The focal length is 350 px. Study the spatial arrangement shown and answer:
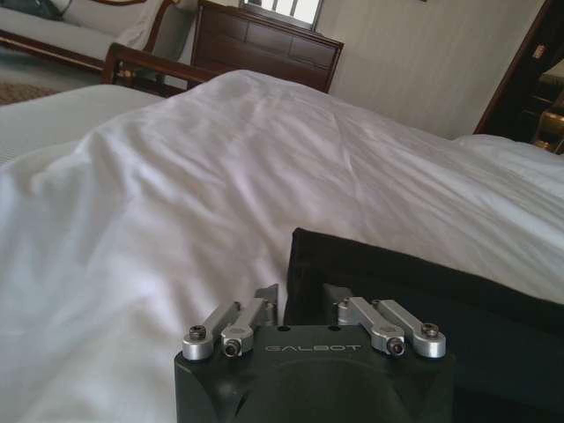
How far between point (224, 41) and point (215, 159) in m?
2.616

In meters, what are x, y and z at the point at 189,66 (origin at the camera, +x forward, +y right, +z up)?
(1.449, -0.392, 0.628)

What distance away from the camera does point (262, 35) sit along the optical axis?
2706 mm

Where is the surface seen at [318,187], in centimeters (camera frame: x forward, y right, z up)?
(50.1, 5.0, 4.2)

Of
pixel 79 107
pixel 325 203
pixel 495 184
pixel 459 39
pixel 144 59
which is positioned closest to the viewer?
pixel 325 203

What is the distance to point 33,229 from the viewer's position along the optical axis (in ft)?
0.857

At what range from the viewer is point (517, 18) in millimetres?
3006

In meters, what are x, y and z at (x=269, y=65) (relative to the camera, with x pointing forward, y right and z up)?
(2.798, -0.116, 1.217)

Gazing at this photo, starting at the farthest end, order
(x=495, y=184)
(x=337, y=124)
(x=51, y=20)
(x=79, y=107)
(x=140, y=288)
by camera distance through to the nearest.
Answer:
(x=51, y=20) > (x=79, y=107) > (x=337, y=124) > (x=495, y=184) > (x=140, y=288)

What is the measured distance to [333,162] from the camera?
2.107 ft

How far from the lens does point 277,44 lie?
2.729 metres

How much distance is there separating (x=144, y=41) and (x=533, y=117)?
11.192 feet

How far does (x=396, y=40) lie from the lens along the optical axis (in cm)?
311.2

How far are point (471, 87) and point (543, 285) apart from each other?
3.402 m

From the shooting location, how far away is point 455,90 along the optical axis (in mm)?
3276

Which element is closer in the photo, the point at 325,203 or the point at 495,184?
the point at 325,203

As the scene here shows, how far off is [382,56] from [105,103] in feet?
8.985

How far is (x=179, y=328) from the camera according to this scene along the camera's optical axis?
21.9 centimetres

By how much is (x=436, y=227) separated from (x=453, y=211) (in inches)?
3.87

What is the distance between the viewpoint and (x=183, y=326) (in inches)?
8.70

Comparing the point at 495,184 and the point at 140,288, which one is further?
the point at 495,184

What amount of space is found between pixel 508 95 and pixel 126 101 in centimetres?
332.2

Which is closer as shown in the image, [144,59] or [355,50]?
[144,59]
